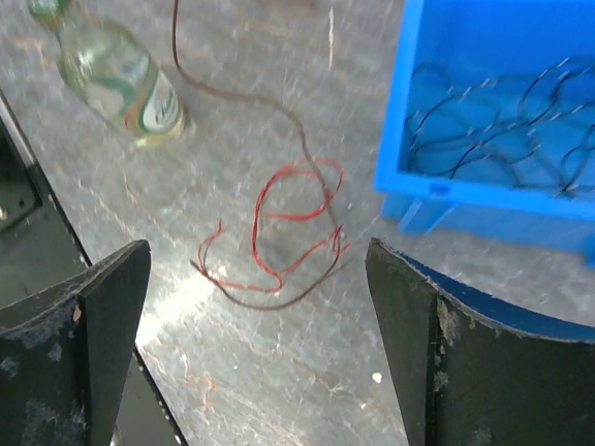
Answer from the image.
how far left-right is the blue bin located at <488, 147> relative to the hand Right 0.190 meters.
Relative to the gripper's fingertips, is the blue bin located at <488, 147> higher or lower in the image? Higher.
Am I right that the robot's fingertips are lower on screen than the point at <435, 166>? Yes.
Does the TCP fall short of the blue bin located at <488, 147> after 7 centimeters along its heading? Yes.
